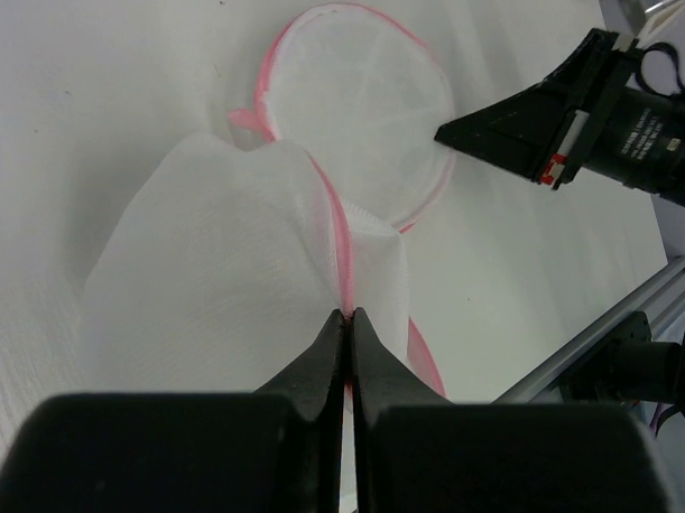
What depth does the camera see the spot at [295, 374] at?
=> 9.1 centimeters
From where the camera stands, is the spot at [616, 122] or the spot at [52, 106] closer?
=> the spot at [52, 106]
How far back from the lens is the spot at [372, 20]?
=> 33.2 centimeters
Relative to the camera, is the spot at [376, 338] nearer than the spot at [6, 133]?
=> yes
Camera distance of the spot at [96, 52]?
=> 23.9 centimeters
